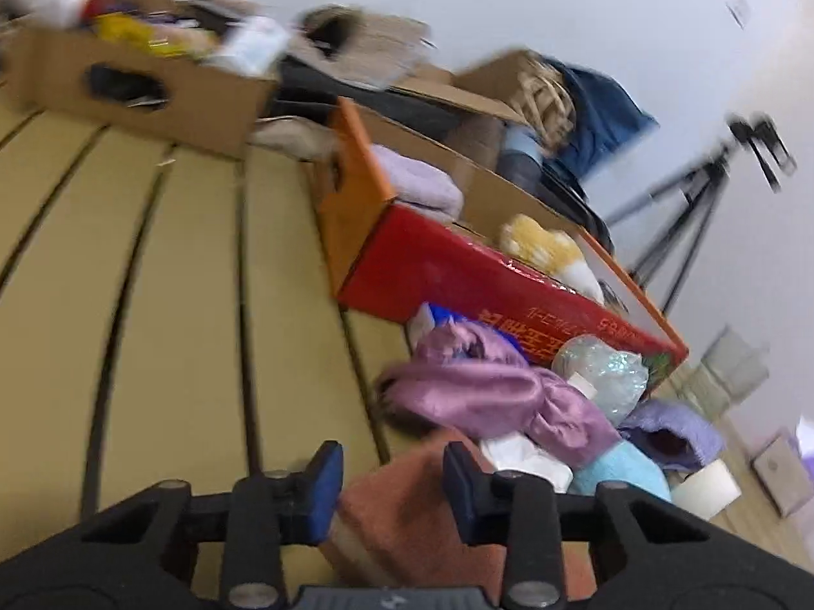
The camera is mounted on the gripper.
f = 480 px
The distance from the red cardboard box located at (394, 260) to the purple cloth located at (466, 380) is 85 mm.
Of the two, the purple cloth located at (466, 380) and the red cardboard box located at (394, 260), the farther is the red cardboard box.
A gripper closing on the purple cloth located at (466, 380) needs an opening of about 42 mm.
